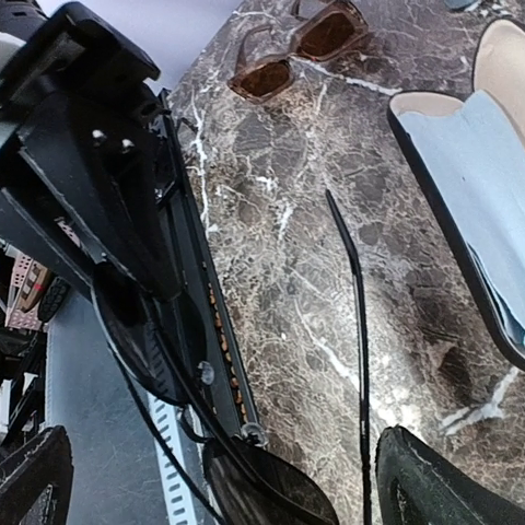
Query: Tell me the horizontal and vertical moves to align the end effector with the light-blue cloth at (477, 161).
Result: Right: 13.0 centimeters, up: 6.7 centimeters
Query: Approach-axis distance from fingertips to the light-blue cloth at (477, 161), please.
Result: 10.3 centimeters
